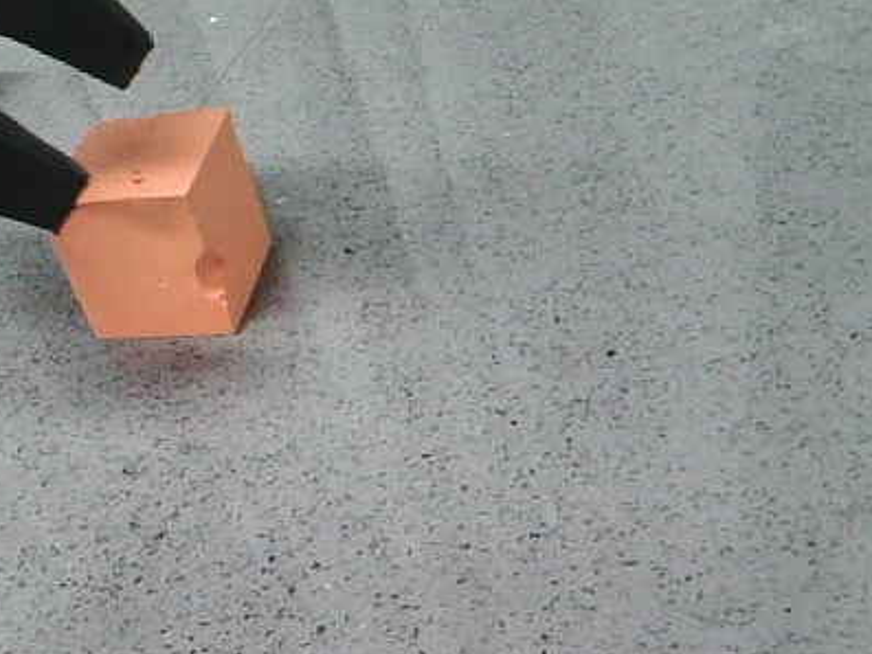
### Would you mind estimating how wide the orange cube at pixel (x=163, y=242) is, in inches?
Approx. 3.3 in

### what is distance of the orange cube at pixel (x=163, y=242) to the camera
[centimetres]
Approx. 39.0 cm

